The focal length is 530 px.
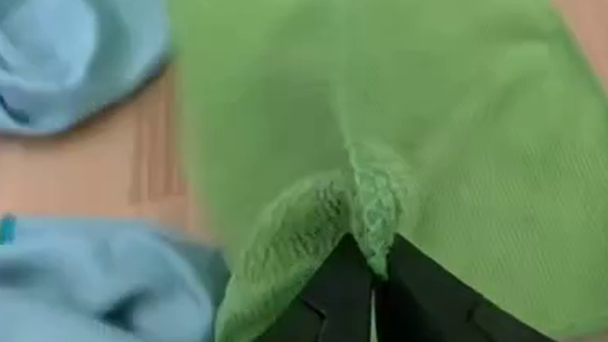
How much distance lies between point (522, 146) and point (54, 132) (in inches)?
8.56

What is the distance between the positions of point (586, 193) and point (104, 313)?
18.4 cm

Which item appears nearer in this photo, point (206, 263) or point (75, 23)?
point (206, 263)

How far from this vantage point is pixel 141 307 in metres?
0.189

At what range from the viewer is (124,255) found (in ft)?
0.648

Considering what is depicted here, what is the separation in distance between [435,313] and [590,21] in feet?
0.780

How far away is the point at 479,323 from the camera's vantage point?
66mm

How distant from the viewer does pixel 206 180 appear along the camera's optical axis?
23.3cm

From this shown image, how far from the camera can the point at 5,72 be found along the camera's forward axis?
0.840ft

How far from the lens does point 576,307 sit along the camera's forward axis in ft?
0.595

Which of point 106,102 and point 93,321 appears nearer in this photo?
point 93,321

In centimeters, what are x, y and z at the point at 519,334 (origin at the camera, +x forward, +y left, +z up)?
(6.3, -2.6, -2.0)

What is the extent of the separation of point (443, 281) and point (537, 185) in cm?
13.8

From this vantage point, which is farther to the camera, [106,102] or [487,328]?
[106,102]

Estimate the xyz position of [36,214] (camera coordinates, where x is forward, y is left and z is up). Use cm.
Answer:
(24.0, 12.1, -2.0)

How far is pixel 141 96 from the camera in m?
0.267

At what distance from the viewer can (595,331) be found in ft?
0.594

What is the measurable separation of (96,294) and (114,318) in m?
0.011

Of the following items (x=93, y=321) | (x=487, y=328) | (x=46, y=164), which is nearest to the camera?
(x=487, y=328)

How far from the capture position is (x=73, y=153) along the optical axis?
10.09 inches

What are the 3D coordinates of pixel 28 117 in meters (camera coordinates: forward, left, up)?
(0.257, 0.134, 0.026)

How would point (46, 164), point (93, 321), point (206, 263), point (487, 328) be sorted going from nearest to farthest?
point (487, 328) → point (93, 321) → point (206, 263) → point (46, 164)
